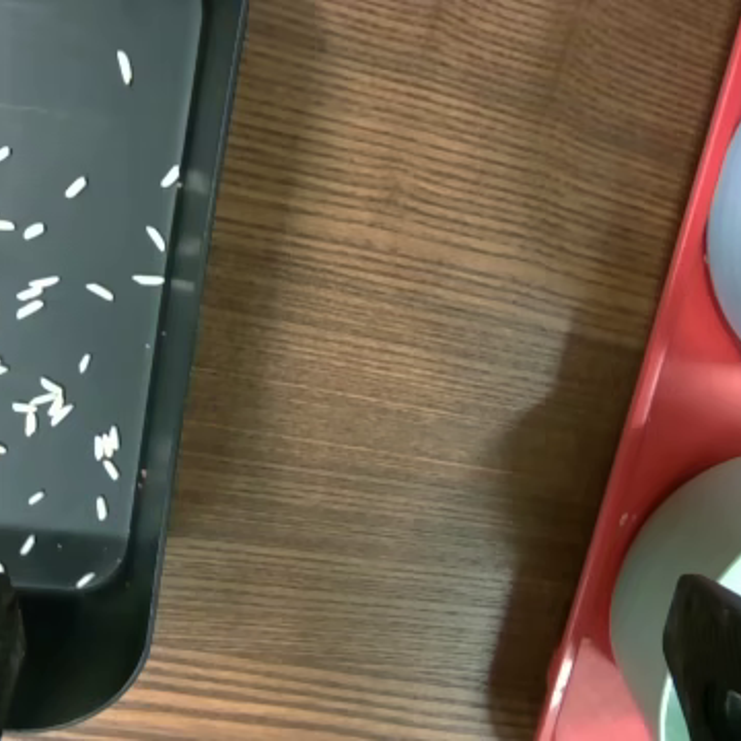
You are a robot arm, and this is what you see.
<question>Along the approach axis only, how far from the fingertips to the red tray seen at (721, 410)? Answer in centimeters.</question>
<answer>Close to 11.1 cm.</answer>
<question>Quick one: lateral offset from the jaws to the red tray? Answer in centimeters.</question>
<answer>11.6 cm to the right, roughly.</answer>
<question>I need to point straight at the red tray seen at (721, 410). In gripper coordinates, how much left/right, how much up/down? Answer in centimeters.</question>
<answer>The gripper should go 11.6 cm to the right and 3.0 cm down.</answer>
